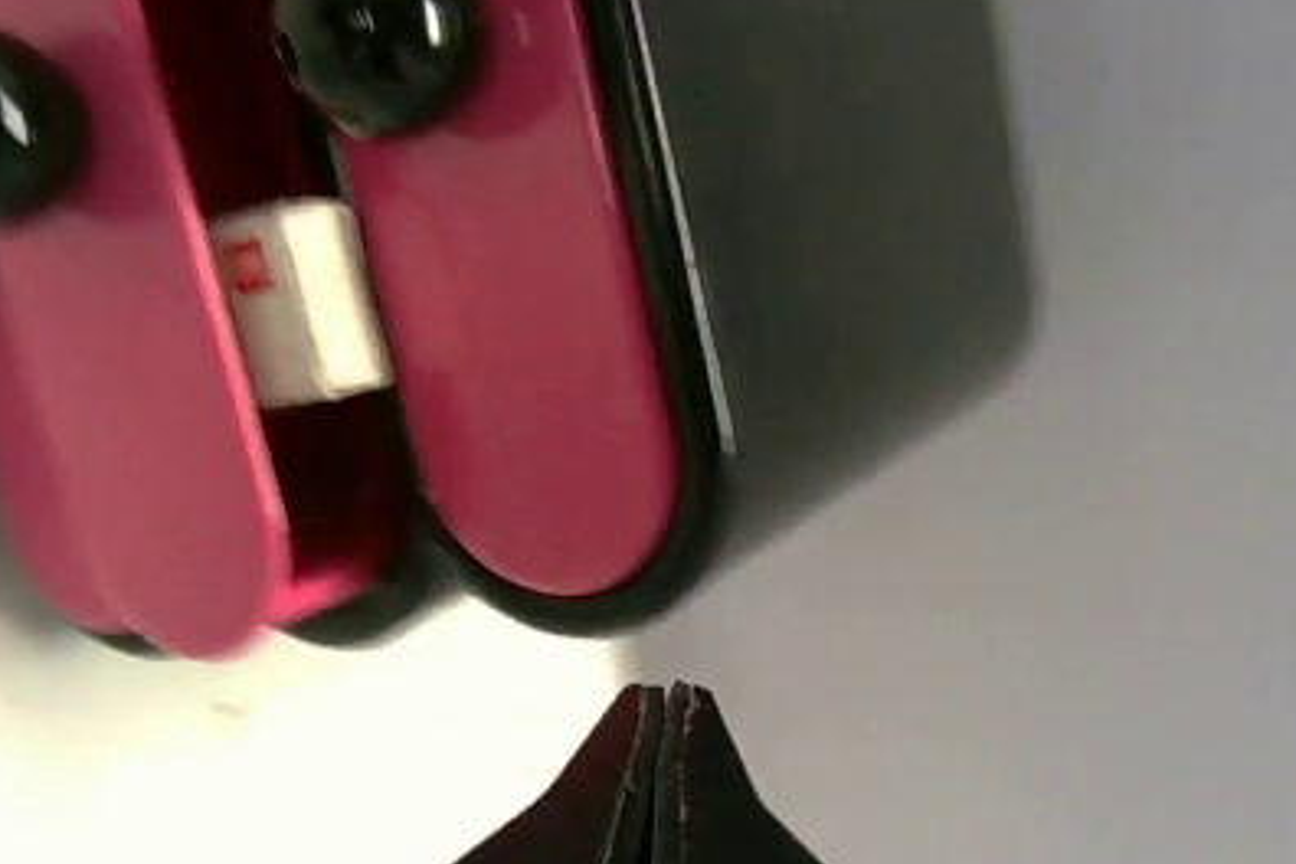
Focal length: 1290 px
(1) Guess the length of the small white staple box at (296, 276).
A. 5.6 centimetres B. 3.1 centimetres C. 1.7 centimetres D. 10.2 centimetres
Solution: B
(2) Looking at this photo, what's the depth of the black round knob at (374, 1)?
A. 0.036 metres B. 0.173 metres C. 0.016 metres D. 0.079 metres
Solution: B
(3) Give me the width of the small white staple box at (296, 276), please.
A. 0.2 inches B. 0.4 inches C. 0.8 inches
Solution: C
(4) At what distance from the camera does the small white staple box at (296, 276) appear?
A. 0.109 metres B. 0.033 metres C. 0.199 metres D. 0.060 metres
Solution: C
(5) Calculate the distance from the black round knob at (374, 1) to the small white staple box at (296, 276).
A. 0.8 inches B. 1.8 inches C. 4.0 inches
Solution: B
